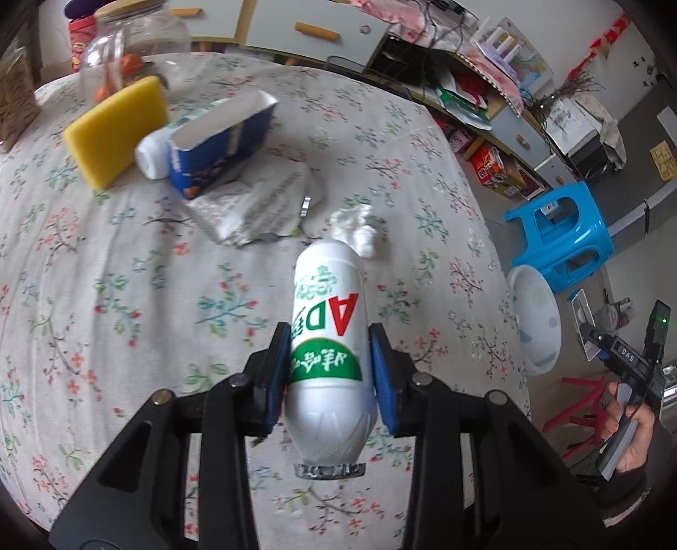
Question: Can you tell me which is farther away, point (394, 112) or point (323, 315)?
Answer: point (394, 112)

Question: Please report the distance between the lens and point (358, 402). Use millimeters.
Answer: 83

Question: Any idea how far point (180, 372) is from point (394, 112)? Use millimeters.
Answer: 405

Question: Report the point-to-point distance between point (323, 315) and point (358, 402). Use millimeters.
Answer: 37

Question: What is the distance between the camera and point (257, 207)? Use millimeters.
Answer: 178

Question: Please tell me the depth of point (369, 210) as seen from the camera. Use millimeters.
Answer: 206

